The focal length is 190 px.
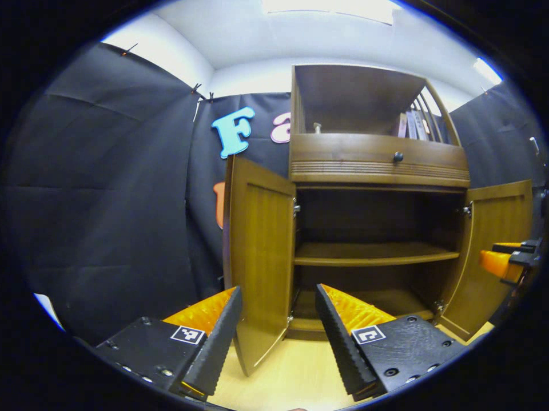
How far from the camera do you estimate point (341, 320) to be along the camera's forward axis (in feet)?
0.260

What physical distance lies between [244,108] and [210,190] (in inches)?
22.69

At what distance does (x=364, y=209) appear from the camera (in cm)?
65.8

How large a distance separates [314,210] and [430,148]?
19.51 inches

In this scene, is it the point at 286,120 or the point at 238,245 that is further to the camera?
the point at 286,120

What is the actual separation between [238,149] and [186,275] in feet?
2.414

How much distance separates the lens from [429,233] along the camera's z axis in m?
0.496

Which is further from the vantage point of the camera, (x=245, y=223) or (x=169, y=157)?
(x=169, y=157)

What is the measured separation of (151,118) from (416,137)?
111.8 cm

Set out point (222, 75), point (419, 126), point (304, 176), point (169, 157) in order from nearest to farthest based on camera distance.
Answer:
1. point (304, 176)
2. point (419, 126)
3. point (169, 157)
4. point (222, 75)

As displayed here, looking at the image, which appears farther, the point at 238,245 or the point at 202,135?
the point at 202,135

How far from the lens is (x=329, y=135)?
1.354 feet

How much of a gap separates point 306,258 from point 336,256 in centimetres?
8.5

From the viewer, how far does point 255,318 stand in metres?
0.233

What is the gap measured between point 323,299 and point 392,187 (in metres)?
0.373

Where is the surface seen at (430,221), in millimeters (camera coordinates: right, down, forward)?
(580, 68, 498)

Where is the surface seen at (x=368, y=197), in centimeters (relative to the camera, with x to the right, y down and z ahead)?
(36.8, -3.8, 65.4)

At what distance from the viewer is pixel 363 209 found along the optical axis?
659 mm

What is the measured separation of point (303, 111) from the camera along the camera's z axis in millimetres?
662

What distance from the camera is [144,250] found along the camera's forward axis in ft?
1.852

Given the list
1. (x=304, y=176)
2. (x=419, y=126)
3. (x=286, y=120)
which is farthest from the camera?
(x=286, y=120)

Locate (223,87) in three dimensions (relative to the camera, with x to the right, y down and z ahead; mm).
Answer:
(-519, -1308, 1387)

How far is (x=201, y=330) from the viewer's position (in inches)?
2.58
